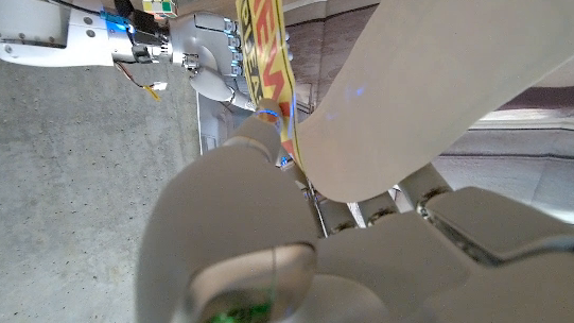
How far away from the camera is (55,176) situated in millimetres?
664

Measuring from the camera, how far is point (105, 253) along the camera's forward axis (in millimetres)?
773

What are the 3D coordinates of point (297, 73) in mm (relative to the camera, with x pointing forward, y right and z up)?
(645, 31, 218)

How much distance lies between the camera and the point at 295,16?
2.073 ft

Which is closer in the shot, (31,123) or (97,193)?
(31,123)

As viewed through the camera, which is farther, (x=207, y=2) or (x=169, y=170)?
(x=169, y=170)

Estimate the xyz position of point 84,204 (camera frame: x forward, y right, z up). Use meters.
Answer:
(0.718, -0.584, -0.115)

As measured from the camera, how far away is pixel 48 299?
685mm

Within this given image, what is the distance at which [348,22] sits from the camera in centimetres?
53.6

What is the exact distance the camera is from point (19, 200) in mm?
620

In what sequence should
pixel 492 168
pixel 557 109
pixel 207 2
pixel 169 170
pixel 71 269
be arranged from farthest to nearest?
pixel 169 170 → pixel 71 269 → pixel 207 2 → pixel 492 168 → pixel 557 109

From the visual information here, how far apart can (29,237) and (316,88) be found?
32.09 inches

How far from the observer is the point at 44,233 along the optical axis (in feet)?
2.171

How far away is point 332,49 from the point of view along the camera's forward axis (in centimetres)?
56.8

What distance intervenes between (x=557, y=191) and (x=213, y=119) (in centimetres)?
92.3

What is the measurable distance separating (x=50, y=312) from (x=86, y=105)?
1.775ft

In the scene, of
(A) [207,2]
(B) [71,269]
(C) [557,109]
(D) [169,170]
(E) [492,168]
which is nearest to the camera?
(C) [557,109]

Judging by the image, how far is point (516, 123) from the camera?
372mm

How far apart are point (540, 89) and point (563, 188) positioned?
18.4 centimetres

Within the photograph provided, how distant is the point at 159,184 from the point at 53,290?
14.52 inches

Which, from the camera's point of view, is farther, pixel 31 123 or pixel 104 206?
pixel 104 206

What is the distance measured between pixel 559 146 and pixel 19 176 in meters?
1.130

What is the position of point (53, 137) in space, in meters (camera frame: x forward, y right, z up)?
(0.651, -0.602, 0.056)
